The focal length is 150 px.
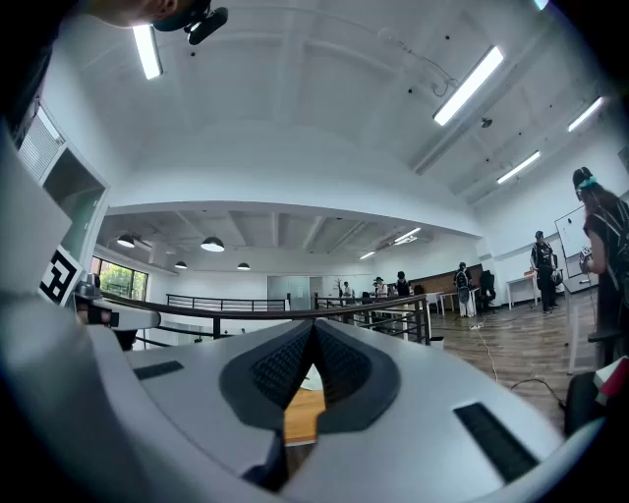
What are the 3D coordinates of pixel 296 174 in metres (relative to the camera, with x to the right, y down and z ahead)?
(-0.246, -0.926, 1.766)

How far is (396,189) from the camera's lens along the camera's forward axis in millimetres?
2212

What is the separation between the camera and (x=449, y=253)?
13.191 ft

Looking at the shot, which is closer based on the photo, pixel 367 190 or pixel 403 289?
pixel 367 190

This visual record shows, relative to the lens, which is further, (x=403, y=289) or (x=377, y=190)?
(x=403, y=289)

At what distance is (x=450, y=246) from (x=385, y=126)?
4.490 metres

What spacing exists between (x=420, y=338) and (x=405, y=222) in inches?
68.59

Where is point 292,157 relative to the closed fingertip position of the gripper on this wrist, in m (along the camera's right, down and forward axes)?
(-0.311, -1.278, 1.729)

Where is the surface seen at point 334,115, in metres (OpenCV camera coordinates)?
(0.292, -2.016, 1.812)

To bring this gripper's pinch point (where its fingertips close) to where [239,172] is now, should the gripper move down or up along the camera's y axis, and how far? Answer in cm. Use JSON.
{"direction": "up", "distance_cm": 96.4}

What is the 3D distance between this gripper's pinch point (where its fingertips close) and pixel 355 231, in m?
5.379

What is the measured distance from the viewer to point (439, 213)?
2392 millimetres

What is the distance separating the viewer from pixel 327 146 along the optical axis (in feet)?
6.818

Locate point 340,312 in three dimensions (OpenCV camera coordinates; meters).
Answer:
(0.258, 0.685, 1.440)

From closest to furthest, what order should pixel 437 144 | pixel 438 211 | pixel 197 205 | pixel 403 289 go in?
pixel 197 205
pixel 437 144
pixel 438 211
pixel 403 289

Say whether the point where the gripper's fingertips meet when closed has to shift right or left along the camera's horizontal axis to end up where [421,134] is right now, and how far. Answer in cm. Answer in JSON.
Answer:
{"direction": "right", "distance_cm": 187.2}

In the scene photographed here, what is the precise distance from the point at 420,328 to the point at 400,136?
3125mm

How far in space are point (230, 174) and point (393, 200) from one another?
7.595 ft

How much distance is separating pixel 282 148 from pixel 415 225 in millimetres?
2409

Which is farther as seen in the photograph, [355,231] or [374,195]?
[355,231]

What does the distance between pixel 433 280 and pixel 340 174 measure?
5256mm

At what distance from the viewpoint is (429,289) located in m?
4.627

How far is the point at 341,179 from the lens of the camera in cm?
193.5

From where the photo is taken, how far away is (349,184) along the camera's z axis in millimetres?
1942

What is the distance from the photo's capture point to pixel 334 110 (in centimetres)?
173.8

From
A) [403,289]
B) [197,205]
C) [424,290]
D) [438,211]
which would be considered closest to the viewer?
[197,205]

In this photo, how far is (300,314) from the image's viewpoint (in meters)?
1.350
